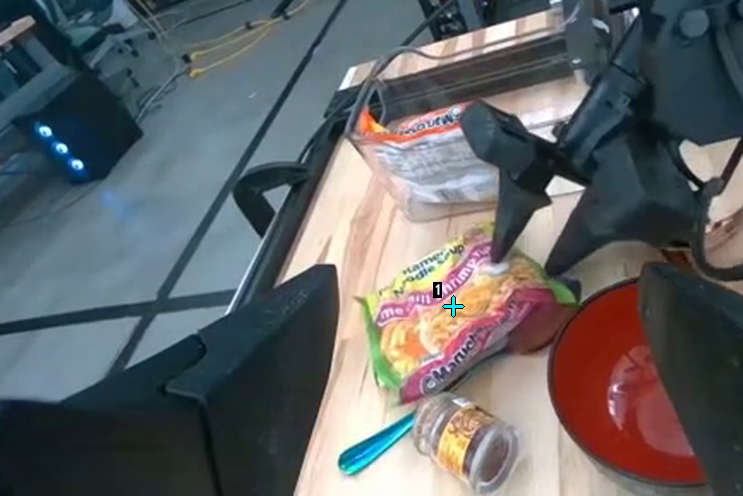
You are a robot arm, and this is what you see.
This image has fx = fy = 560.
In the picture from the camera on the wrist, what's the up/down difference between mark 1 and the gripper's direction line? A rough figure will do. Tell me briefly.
Should be 15 cm down.
